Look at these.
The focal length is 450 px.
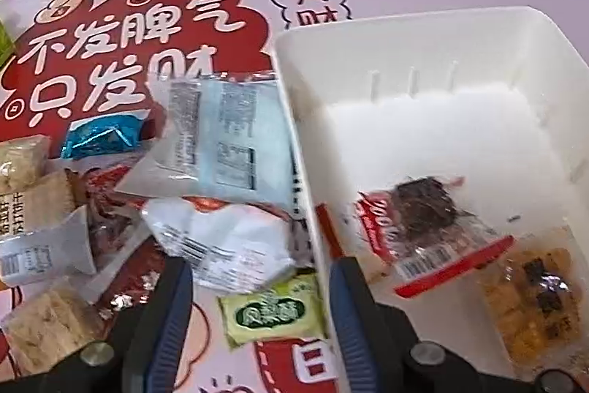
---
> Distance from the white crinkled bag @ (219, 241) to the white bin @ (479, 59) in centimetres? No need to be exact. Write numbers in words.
twenty-eight centimetres
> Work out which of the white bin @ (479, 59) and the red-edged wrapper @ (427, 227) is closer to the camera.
the red-edged wrapper
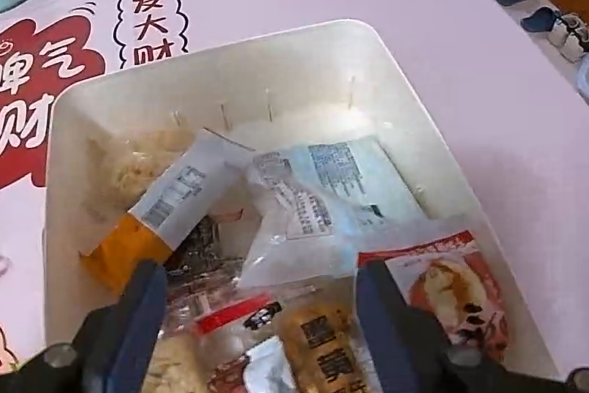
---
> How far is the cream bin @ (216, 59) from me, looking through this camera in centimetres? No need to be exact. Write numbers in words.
thirty-two centimetres
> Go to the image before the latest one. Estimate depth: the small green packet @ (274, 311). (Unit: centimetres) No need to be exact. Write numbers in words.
twenty-seven centimetres
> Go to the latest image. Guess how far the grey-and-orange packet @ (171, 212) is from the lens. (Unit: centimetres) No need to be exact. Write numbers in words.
twenty-seven centimetres
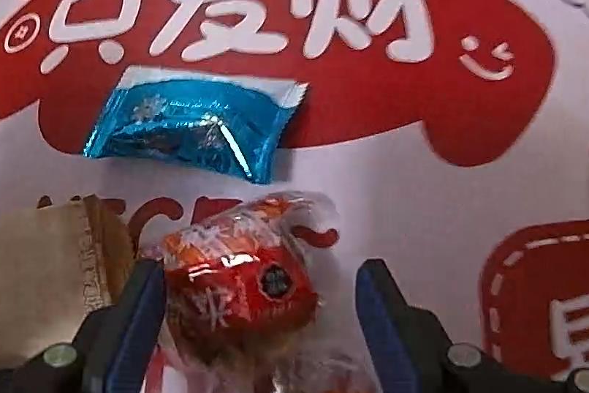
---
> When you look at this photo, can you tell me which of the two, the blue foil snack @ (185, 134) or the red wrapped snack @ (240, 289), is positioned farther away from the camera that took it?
the blue foil snack
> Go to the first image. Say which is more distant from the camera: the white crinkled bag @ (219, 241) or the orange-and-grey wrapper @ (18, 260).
the orange-and-grey wrapper
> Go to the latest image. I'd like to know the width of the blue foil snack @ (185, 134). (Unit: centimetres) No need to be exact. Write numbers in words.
four centimetres
